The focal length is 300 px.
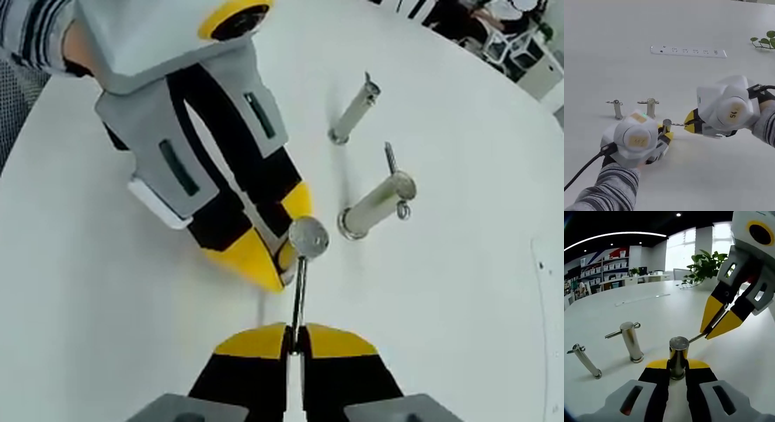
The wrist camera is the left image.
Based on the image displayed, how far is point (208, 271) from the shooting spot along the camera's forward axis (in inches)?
6.84

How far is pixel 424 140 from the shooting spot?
28.7 centimetres

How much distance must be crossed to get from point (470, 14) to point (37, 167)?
245.8cm

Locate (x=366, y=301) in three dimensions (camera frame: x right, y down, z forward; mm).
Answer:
(59, 64, 196)

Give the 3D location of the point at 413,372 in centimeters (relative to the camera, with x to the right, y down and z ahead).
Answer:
(9.8, 12.2, 18.3)

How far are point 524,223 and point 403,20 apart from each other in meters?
0.40

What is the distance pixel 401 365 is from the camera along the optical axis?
0.18 m

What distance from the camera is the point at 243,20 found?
78 millimetres

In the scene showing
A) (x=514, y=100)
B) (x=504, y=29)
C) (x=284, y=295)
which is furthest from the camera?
(x=504, y=29)

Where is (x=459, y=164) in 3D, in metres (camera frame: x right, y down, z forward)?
(0.203, -0.050, 0.292)

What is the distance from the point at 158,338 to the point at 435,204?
25.3 centimetres

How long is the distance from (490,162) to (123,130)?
1.341ft

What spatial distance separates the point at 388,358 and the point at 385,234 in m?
0.10

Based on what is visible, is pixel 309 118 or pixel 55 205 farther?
pixel 309 118

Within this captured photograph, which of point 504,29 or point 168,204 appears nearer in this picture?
point 168,204

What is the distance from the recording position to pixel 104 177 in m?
0.17

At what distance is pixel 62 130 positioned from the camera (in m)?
0.17

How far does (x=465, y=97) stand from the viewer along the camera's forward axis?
0.37 metres

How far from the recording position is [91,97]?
0.19 meters

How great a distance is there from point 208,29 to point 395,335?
0.21 m

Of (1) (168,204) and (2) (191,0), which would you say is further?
(1) (168,204)

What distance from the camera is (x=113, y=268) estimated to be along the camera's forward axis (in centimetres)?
15.6

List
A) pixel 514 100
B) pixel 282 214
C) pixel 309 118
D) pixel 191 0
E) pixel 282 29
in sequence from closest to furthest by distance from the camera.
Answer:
pixel 191 0 → pixel 282 214 → pixel 309 118 → pixel 282 29 → pixel 514 100
